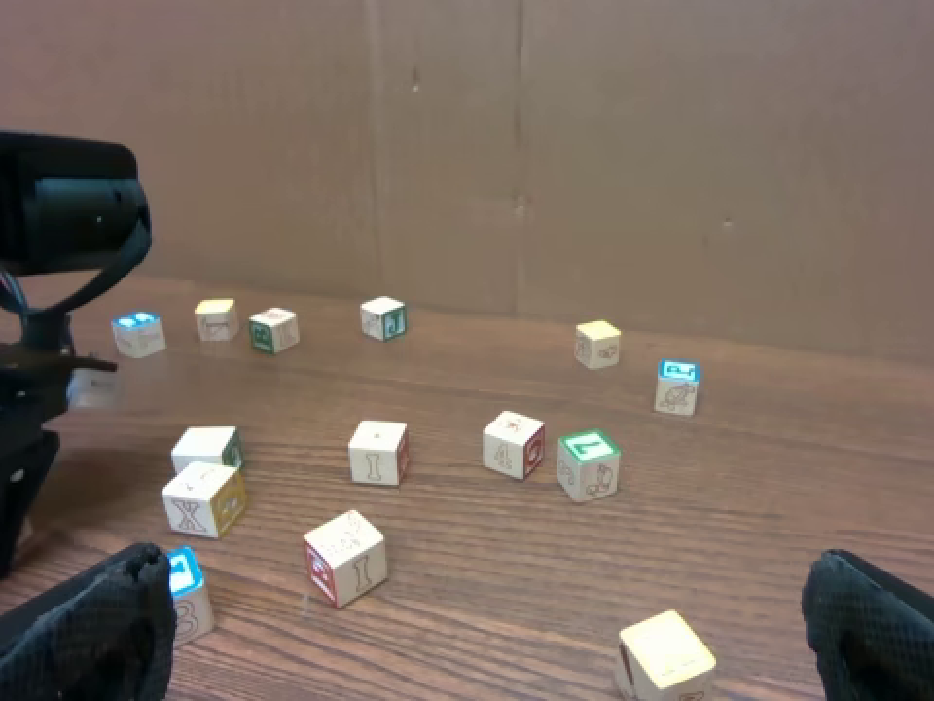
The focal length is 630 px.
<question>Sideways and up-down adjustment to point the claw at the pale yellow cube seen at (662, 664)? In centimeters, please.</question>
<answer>Right 6.3 cm and down 15.0 cm.</answer>
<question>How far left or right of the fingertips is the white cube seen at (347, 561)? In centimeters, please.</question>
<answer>Left 7.8 cm.</answer>
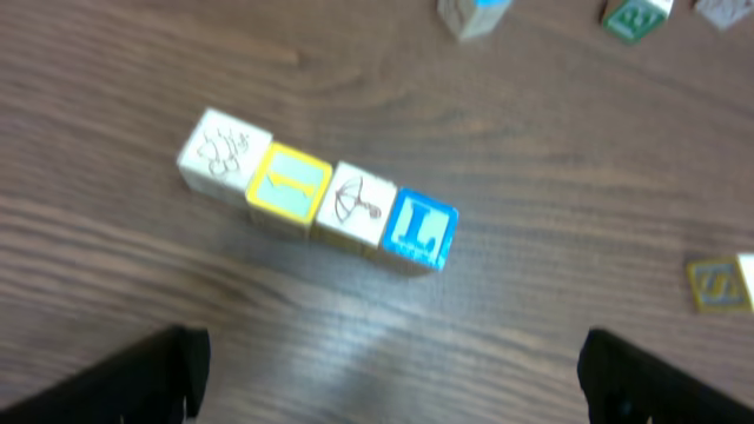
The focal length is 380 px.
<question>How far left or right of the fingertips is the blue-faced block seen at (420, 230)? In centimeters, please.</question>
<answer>Right 1.9 cm.</answer>
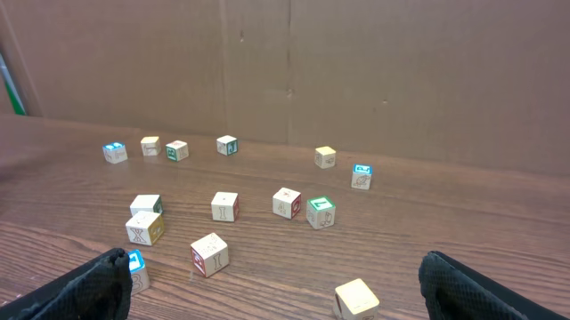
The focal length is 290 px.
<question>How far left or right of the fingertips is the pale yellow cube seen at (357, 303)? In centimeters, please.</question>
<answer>Right 6.5 cm.</answer>
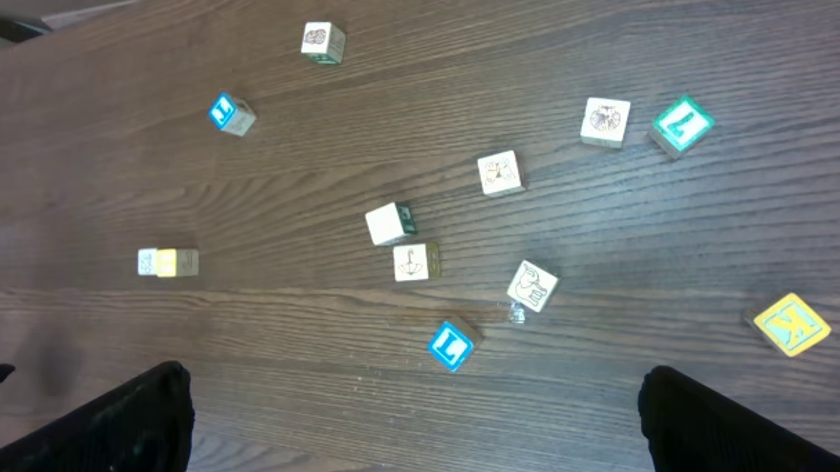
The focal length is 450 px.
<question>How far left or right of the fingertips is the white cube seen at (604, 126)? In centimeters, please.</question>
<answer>Right 12.8 cm.</answer>
